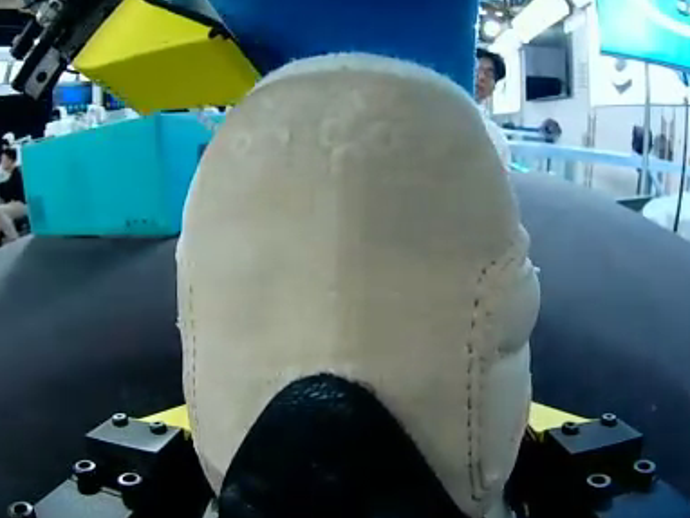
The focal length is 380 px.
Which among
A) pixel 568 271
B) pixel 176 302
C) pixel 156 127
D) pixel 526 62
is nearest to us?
pixel 176 302

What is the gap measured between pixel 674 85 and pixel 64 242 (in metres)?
3.997

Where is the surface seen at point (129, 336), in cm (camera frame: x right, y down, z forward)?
(-13.4, 4.8, 20.7)

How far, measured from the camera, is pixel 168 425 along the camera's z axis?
0.077 meters

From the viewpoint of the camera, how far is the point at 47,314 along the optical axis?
22.6cm

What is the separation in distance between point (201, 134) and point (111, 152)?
0.120 meters

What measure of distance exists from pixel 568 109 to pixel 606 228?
5.168 m

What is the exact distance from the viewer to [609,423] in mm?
67

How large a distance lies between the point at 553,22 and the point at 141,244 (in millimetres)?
5820

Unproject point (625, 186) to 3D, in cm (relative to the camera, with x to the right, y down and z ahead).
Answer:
(288.6, -74.5, 311.9)

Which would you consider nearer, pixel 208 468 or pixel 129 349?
pixel 208 468

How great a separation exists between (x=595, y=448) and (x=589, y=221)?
472 millimetres

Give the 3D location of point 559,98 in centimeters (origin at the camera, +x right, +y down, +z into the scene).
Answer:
(293.9, -223.6, 435.7)

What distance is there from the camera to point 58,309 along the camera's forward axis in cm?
23.4

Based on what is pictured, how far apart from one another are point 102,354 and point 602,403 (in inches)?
10.38

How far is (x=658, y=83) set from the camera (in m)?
2.370

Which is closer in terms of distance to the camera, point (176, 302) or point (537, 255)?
point (176, 302)

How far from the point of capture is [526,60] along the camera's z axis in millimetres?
4470

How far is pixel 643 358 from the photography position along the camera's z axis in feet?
0.523

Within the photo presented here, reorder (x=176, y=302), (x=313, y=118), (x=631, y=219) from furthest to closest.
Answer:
(x=631, y=219) > (x=176, y=302) > (x=313, y=118)

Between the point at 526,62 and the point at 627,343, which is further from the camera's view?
the point at 526,62

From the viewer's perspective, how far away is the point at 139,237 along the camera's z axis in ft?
1.328

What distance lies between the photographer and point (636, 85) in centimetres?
278.5
